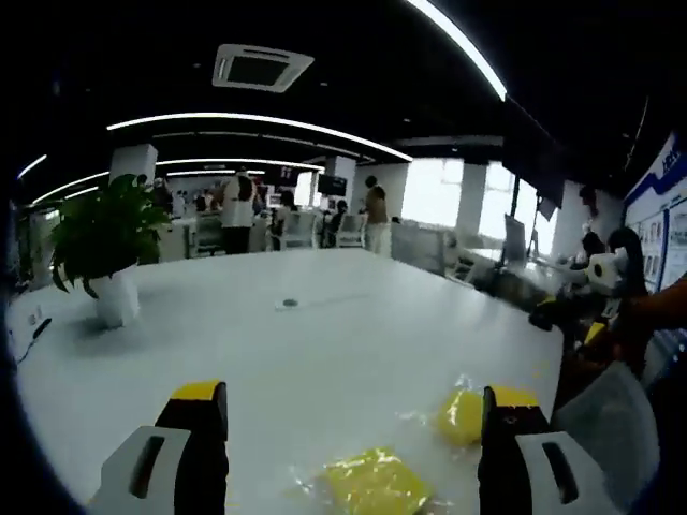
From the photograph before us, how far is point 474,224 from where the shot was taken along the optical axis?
14.174 feet

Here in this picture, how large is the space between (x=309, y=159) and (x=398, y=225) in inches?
253.47

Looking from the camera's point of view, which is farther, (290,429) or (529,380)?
(529,380)

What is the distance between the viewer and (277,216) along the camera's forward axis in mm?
2765

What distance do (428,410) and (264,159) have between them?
7.517 m

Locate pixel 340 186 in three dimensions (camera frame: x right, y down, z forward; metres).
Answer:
(-0.255, -1.634, 3.699)

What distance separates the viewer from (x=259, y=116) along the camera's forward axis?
2832 mm

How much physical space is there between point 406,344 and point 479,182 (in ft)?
16.465

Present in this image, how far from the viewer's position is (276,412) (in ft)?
0.798

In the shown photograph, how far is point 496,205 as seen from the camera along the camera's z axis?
389.0cm

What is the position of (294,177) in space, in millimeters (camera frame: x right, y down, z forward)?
(-932, -1578, 3146)

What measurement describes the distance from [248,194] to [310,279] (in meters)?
2.107

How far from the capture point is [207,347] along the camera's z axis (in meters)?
0.334

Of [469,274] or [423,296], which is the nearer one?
[423,296]

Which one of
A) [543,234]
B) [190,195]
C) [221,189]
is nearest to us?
[221,189]

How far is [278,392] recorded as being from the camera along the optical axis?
0.278 meters

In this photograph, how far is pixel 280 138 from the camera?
4560mm

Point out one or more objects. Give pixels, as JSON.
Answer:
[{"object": "square block", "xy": [376, 483]}]
